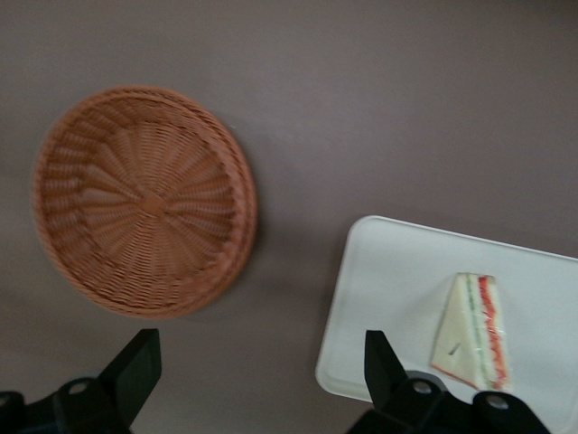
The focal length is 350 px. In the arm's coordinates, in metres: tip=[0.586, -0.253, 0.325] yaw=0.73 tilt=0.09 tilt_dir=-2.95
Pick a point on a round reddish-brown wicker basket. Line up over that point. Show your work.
Round reddish-brown wicker basket: pixel (145, 203)
Where the gripper would land: (299, 231)
Offset right in the image ≈ -0.211 m
Offset up in the image ≈ 0.040 m
Image right, in the arm's axes = (cos(yaw), sin(yaw)) = (cos(0.73), sin(0.73)) = (0.745, 0.667)
Image up, in the arm's axes = (-sin(yaw), cos(yaw)) = (-0.667, 0.745)
Move = offset right * image right + offset up * image up = -0.211 * (0.745, 0.667) + 0.040 * (-0.667, 0.745) = (-0.184, -0.111) m
New position = tip + move = (0.586, -0.253) + (-0.184, -0.111) = (0.402, -0.364) m
Length of the move = sqrt((-0.184)^2 + (-0.111)^2) = 0.215 m
Lined up before the move (within 0.02 m)? 0.215 >= 0.02, so no
